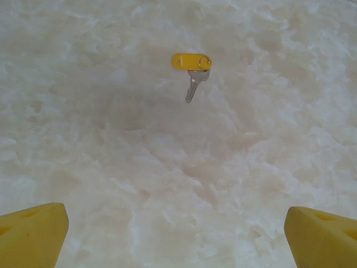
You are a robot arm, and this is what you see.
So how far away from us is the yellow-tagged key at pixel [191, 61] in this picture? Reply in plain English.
Looks like 10.4 in.
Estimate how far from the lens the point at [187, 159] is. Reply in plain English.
That's 9.3 in.
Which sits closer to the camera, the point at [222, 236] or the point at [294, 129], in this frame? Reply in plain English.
Going with the point at [222, 236].
